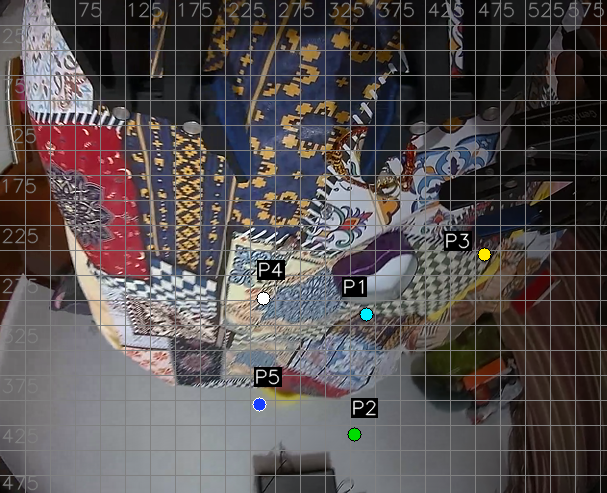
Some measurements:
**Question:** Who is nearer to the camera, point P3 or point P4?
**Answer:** point P4

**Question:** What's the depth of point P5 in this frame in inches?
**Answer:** approx. 46.6 in

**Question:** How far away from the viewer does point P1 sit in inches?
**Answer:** approx. 17.8 in

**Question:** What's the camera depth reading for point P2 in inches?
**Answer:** approx. 45.4 in

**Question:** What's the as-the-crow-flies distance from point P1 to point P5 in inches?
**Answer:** approx. 43.4 in

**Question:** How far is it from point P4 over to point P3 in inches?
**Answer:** approx. 14.1 in

